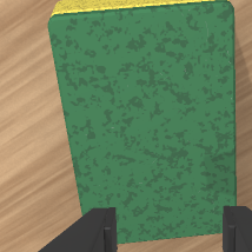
What distance separates pixel <204, 210> from the camera? No need to be exact. Say it as you would aloud.
Answer: Two hundred thirty-two millimetres.
Given the sponge at <150, 107> and pixel <45, 176>, return the one farther from the camera.
Answer: Pixel <45, 176>.
What's the range from the camera to pixel <223, 21>? No need to be exact. Say it as you would aloud.
Answer: One hundred ninety-six millimetres.
What distance separates pixel <250, 2> from the camera? No need to be exact. Say it as you would aloud.
Answer: Two hundred twenty millimetres.
Report the depth value at pixel <62, 44>. No need to be exact. Say it as you would aloud.
Answer: Two hundred millimetres.
